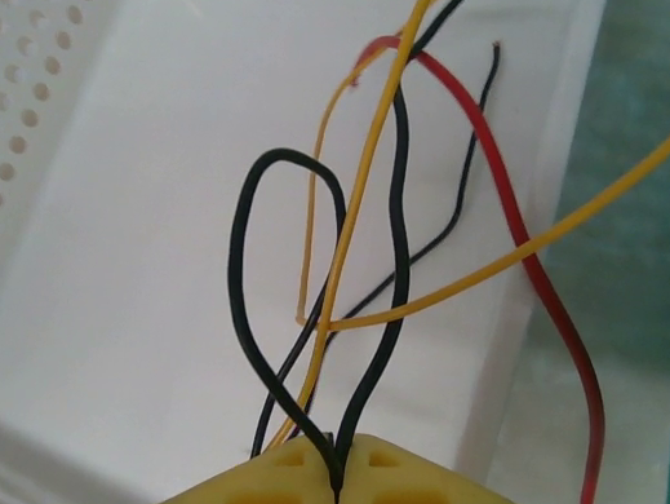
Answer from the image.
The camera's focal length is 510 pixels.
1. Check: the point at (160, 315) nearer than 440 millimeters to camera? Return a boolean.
true
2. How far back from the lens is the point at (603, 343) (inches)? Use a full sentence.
The point at (603, 343) is at a depth of 6.6 inches.
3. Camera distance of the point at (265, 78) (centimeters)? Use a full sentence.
The point at (265, 78) is at a depth of 23.9 centimeters.
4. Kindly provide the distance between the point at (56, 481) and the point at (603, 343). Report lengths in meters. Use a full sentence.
The actual distance between the point at (56, 481) and the point at (603, 343) is close to 0.229 meters.
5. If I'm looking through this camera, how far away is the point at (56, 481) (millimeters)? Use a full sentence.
The point at (56, 481) has a depth from the camera of 217 millimeters.
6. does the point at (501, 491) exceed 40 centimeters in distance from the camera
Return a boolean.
false
